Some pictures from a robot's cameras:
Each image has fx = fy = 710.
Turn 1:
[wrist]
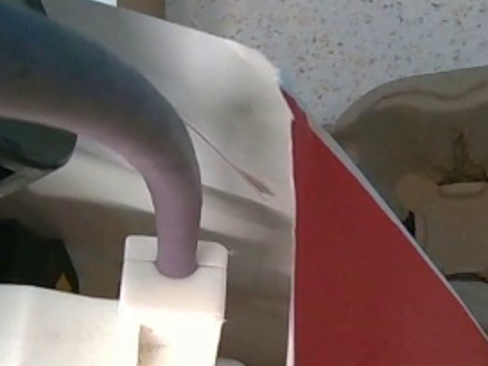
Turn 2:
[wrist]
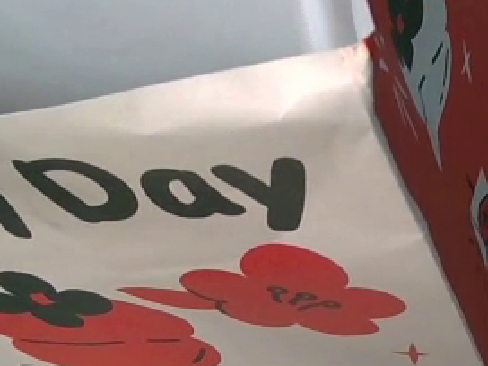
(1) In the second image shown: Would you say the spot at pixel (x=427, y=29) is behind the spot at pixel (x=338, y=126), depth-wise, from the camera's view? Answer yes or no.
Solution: Yes
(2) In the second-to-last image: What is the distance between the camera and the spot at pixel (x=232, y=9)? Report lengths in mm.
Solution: 457 mm
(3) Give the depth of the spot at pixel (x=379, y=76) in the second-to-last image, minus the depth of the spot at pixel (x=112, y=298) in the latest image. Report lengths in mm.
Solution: 250 mm
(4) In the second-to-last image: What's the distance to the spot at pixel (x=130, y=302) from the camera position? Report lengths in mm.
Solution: 142 mm
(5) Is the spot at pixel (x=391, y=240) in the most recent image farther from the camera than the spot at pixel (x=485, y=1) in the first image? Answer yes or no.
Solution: No
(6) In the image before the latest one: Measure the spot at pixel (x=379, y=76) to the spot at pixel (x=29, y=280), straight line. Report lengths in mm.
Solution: 266 mm
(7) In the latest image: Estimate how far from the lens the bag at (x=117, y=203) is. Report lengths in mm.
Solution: 106 mm
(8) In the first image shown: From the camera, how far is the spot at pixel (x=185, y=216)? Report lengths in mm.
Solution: 112 mm
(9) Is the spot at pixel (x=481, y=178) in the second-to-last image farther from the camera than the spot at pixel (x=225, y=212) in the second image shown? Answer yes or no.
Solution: Yes
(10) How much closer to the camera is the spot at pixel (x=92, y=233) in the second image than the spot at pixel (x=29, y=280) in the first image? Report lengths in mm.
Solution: 56 mm
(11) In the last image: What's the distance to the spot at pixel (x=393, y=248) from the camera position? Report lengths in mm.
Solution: 101 mm
